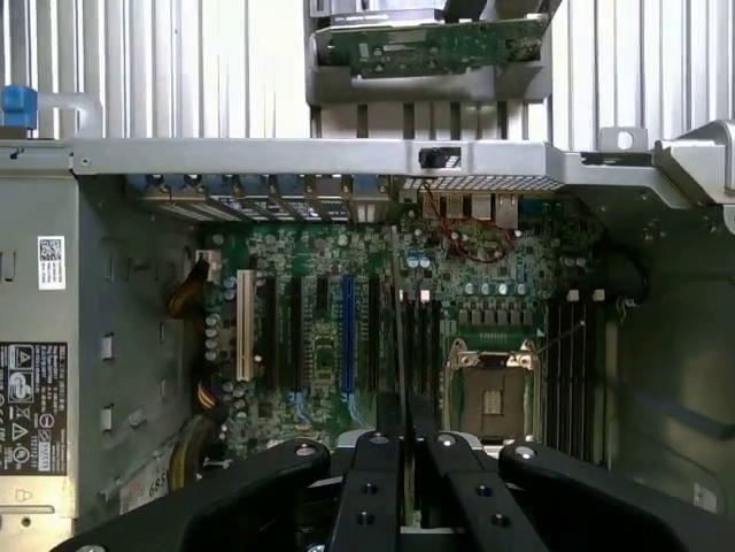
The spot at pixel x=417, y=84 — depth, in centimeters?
37.6 centimeters
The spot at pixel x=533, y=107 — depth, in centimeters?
39.0 centimeters
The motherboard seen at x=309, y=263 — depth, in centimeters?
36.6 centimeters
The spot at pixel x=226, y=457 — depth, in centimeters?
36.5 centimeters
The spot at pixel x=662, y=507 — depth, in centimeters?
8.0 centimeters
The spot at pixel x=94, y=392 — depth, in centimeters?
23.2 centimeters
